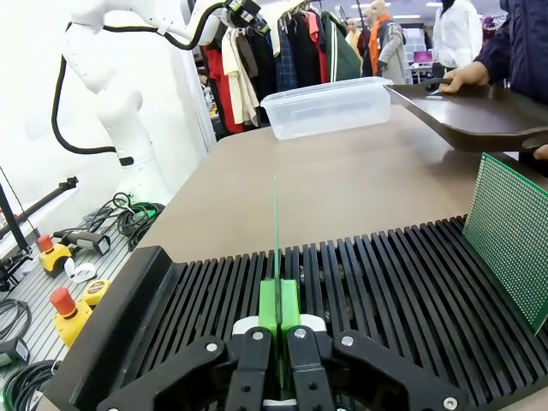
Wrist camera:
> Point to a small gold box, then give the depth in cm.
Not found.
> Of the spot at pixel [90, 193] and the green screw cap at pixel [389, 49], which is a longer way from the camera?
Not in this picture.
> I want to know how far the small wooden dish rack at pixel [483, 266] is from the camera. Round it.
Small wooden dish rack not found.
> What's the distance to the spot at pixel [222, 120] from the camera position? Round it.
About 210 centimetres.
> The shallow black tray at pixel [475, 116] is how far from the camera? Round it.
About 45 centimetres.
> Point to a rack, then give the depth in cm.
[385, 283], 21 centimetres
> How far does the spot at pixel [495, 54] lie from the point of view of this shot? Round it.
About 50 centimetres.
